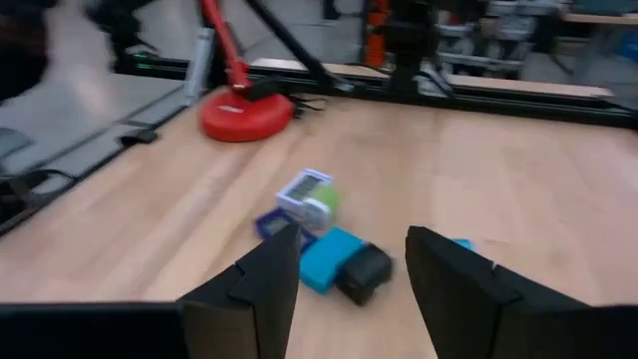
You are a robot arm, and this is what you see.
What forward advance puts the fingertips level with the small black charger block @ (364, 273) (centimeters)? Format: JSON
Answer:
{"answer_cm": 11.4}
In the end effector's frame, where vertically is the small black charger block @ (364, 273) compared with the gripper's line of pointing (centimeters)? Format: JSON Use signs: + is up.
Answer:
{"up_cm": -9.8}
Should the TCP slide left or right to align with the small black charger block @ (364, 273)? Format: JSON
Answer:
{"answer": "right"}
